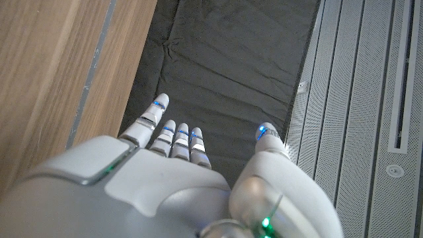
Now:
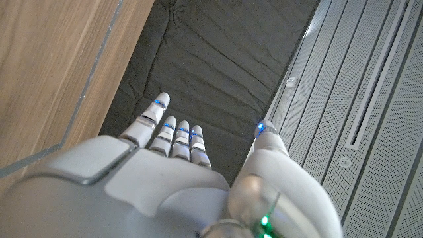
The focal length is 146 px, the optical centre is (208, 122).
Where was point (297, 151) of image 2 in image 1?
[327, 162]
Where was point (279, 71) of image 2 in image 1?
[291, 81]
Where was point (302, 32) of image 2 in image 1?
[308, 36]
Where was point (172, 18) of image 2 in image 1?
[167, 53]
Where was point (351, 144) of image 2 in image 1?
[397, 147]
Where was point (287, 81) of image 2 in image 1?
[298, 87]
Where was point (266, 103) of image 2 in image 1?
[284, 119]
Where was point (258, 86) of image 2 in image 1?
[272, 102]
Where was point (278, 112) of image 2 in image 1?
[294, 121]
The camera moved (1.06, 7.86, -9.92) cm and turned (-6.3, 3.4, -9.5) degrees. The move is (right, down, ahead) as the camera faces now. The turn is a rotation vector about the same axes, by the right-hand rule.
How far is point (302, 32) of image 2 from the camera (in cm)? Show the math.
In image 1: (308, 36)
Lens distortion: small, but non-square pixels can throw off triangulation
Depth by eye ≈ 98.1 cm
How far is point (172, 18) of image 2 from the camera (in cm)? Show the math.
In image 1: (167, 53)
Lens distortion: small, but non-square pixels can throw off triangulation
Depth by eye ≈ 69.0 cm
